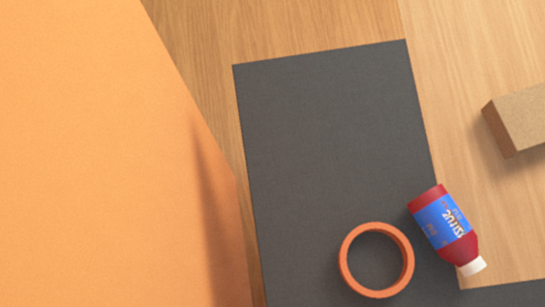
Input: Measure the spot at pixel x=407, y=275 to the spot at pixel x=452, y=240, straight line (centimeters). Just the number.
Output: 6.9
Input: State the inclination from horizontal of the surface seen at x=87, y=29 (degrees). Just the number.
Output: 90
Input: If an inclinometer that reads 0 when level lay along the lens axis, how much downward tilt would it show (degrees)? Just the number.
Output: 72
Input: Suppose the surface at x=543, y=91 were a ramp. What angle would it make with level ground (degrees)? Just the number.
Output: 0
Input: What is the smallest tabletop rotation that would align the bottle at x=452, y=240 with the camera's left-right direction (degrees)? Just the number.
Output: 61
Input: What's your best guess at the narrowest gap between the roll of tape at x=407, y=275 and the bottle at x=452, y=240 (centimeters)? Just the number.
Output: 2.3
